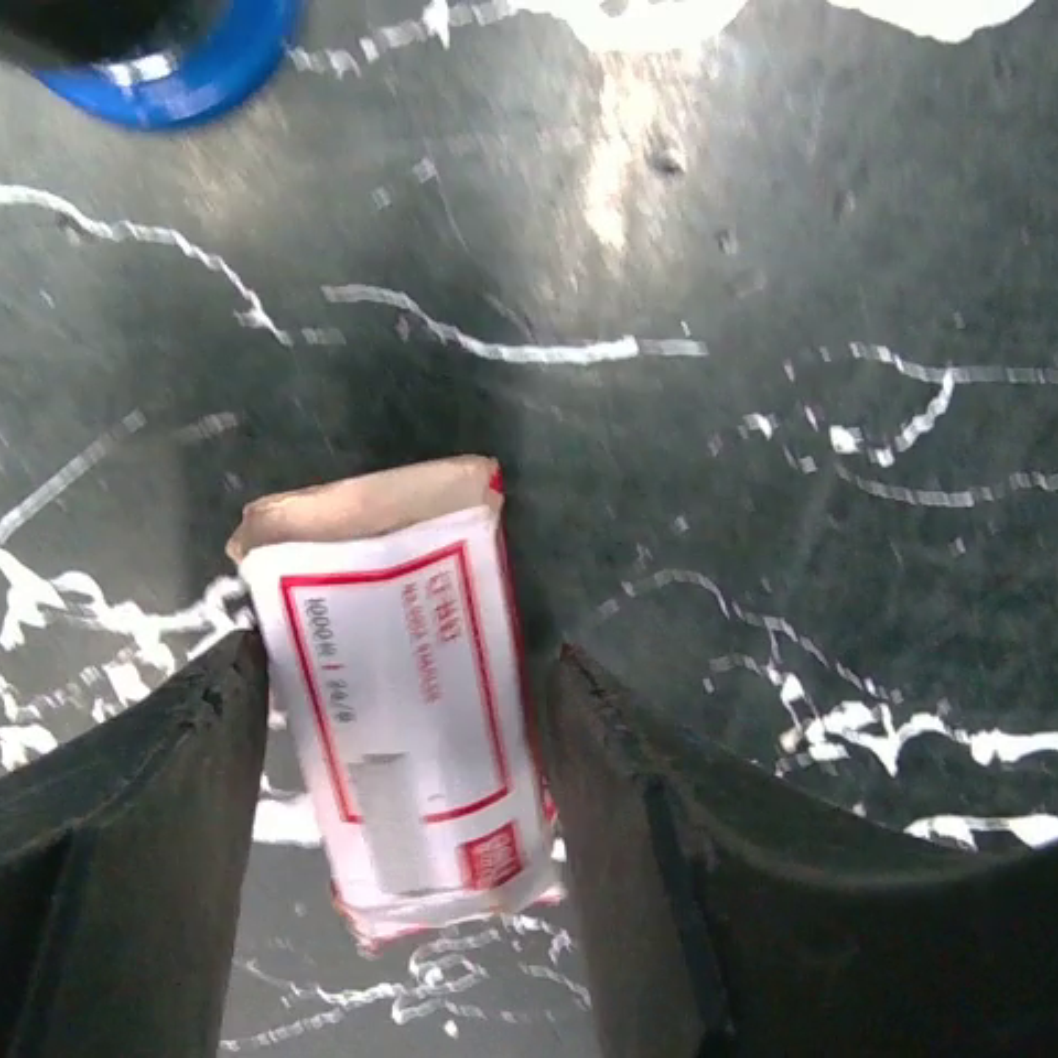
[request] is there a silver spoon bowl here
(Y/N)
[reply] N
